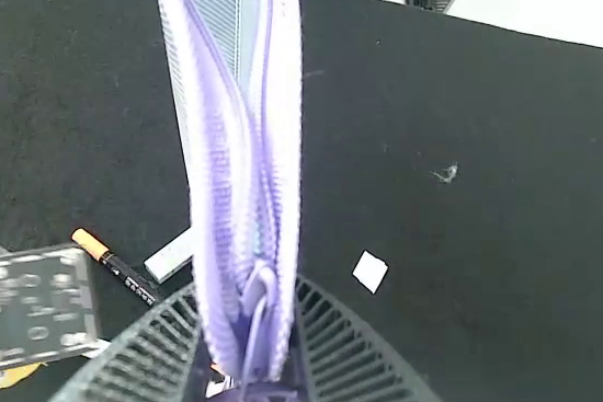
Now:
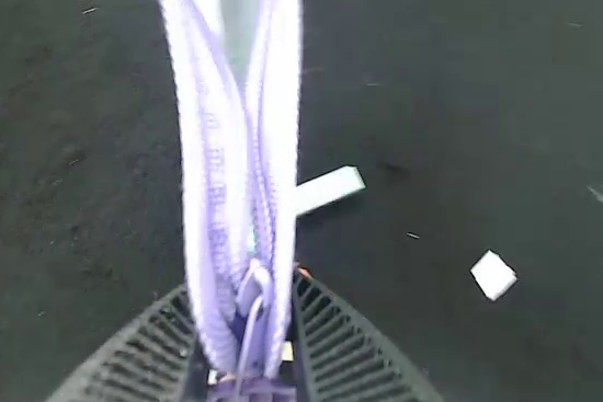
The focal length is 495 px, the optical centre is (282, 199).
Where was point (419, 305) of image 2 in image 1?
hidden
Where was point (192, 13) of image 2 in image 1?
moved
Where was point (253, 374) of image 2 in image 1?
moved
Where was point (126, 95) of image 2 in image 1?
out of view
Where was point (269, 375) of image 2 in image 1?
moved
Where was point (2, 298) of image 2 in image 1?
out of view
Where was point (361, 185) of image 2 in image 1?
hidden
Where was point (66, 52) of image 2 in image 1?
out of view
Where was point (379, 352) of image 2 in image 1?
on the gripper
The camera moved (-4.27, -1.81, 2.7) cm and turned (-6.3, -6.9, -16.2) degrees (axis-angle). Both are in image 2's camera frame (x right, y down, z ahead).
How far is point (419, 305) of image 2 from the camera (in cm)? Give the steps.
In image 1: hidden, so can't triangulate
Depth by eye ≈ 31.3 cm
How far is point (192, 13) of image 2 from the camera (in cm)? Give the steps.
In image 1: it moved, so can't triangulate
Depth by eye ≈ 9.9 cm
